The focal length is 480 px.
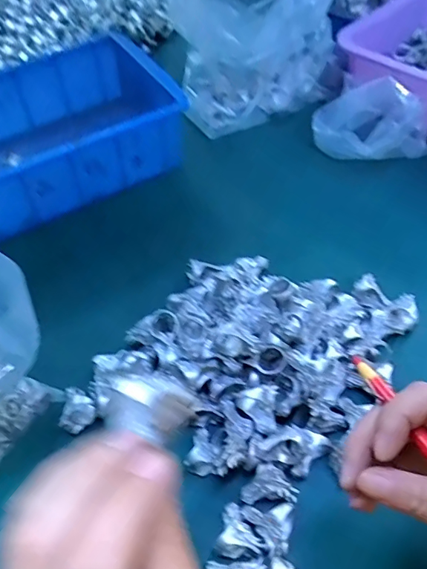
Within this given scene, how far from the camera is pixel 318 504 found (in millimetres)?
348

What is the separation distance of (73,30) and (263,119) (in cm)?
33.5

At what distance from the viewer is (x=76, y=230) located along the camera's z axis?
1.818ft

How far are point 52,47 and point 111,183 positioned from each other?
0.33 m

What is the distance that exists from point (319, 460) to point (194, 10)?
1.858 ft

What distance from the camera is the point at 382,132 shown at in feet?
1.84

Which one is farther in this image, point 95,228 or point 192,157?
point 192,157

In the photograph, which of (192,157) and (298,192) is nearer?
(298,192)

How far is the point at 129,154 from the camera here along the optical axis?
560 millimetres

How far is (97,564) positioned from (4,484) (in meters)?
0.30

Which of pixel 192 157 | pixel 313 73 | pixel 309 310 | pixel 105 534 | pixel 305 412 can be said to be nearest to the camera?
pixel 105 534

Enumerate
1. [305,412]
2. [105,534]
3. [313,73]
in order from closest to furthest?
[105,534]
[305,412]
[313,73]

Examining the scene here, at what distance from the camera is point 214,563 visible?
0.31 metres

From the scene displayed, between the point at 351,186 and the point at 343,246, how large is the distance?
72 mm

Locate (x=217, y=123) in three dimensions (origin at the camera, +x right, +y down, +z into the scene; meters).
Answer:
(0.004, -0.208, 0.660)

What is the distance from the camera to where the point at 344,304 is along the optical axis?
440 mm

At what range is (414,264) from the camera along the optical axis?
0.52 meters

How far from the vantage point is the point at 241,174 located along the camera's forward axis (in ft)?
1.96

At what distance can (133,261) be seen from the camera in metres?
0.53

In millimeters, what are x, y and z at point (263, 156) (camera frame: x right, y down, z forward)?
(60, -156, 622)

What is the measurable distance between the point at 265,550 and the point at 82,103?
61.6 centimetres

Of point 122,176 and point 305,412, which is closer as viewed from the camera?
point 305,412

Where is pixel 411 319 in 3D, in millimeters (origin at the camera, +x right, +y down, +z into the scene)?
(173, 33, 432)
